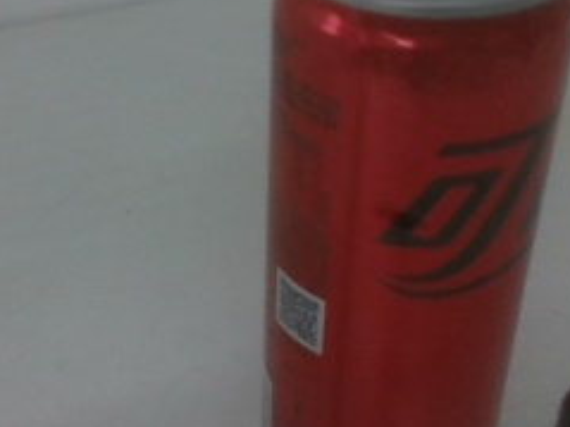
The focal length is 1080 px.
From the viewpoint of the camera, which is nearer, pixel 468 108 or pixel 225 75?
pixel 468 108

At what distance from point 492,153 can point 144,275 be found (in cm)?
18.8

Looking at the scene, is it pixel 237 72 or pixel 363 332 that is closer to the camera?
pixel 363 332

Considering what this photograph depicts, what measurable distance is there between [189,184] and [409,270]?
206 mm

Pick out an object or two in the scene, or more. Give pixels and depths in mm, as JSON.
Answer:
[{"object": "can", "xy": [418, 225], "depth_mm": 199}]

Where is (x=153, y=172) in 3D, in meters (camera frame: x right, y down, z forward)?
(-0.050, -0.016, 0.410)

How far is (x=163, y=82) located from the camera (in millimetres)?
469

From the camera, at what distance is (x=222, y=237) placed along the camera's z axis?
14.79 inches

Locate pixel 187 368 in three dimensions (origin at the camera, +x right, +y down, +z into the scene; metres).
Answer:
(-0.029, 0.047, 0.323)

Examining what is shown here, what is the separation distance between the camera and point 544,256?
14.39 inches

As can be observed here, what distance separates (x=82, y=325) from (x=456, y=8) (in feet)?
0.647

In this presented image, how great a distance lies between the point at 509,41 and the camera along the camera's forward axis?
0.595ft

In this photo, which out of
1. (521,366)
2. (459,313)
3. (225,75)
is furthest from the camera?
(225,75)

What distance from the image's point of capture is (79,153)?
422mm

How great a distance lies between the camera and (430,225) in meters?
0.199

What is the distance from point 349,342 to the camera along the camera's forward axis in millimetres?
221

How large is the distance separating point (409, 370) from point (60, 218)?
0.645 feet

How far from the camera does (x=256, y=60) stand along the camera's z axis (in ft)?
1.585
